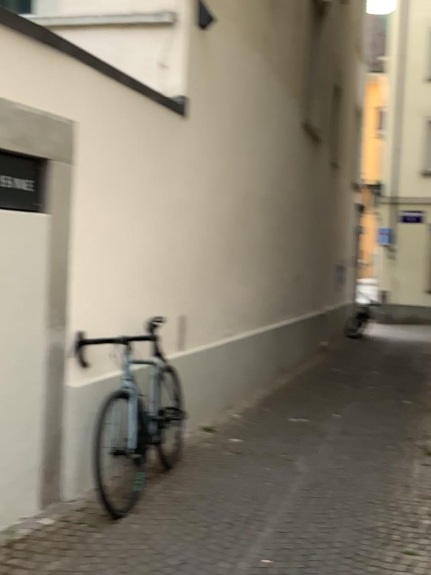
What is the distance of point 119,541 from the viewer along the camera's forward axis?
388 centimetres

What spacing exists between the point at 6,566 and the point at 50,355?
119cm

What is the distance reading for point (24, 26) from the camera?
12.7 feet

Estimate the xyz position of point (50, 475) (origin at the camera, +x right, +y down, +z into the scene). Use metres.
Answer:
(-0.91, 1.04, 4.35)

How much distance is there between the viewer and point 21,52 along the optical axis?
3871 millimetres

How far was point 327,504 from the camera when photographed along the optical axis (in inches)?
181

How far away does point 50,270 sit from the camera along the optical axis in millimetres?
4245

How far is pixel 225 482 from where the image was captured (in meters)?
4.96

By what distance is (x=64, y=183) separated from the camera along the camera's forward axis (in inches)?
168

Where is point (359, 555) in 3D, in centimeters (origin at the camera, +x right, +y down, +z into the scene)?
(70, 129, 382)

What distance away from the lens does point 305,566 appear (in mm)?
3692

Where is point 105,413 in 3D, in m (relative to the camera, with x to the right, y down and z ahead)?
(-0.68, 0.78, 4.85)

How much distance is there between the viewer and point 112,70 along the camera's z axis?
479 cm
